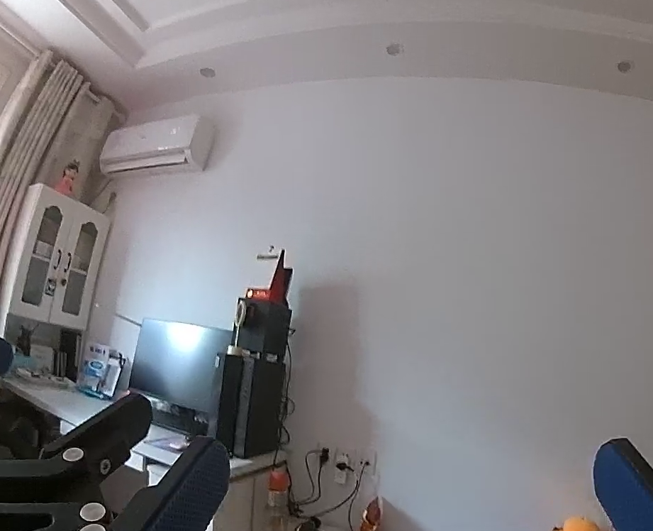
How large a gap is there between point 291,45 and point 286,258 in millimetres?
1044

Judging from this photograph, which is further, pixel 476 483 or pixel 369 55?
pixel 369 55

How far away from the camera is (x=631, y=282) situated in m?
1.420

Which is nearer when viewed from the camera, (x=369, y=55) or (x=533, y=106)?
(x=533, y=106)

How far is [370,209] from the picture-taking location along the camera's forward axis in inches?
73.96

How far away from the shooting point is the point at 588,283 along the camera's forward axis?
148.2 centimetres

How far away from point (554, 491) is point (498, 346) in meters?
0.606

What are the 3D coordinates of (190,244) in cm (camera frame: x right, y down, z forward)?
(-70.0, -11.7, 216.7)

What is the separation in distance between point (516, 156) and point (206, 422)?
68.54 inches

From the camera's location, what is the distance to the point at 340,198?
1.946m

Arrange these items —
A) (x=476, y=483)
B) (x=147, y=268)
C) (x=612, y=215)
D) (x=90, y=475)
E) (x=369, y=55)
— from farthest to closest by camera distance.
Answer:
(x=147, y=268) > (x=369, y=55) > (x=612, y=215) > (x=476, y=483) > (x=90, y=475)

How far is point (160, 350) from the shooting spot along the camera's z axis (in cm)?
185.2

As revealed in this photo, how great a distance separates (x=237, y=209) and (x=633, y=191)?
6.021 ft

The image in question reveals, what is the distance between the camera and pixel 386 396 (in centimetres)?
161.9

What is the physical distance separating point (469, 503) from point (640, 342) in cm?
92.2

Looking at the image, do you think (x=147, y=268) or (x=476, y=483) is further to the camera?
(x=147, y=268)

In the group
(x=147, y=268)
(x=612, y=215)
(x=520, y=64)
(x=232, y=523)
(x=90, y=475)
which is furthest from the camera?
(x=147, y=268)

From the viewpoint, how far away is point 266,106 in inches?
90.16

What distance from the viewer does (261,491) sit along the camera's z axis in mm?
1420

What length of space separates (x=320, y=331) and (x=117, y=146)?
1.747 metres

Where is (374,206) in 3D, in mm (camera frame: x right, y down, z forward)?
(204, -254, 1877)

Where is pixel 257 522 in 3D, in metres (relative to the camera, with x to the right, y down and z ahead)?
(-0.289, 0.910, 1.378)

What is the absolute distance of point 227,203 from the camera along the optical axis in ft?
7.091
